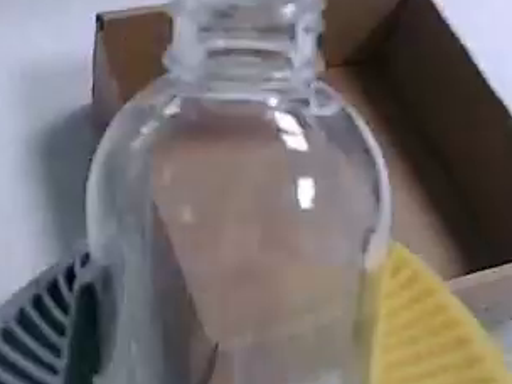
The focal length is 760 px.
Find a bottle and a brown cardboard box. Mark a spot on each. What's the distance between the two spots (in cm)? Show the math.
Bottle: at (238, 206), depth ≈ 10.0 cm
Brown cardboard box: at (482, 208), depth ≈ 35.6 cm
Difference in the image plane ≈ 12.7 cm
Depth difference = 35.6 - 10.0 = 25.6 cm
Straight-line distance = √(difference in the image plane² + depth difference²) = √(12.7² + 25.6²) = 28.6 cm
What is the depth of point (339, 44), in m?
0.407
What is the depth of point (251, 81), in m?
0.100
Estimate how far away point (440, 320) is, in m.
0.109
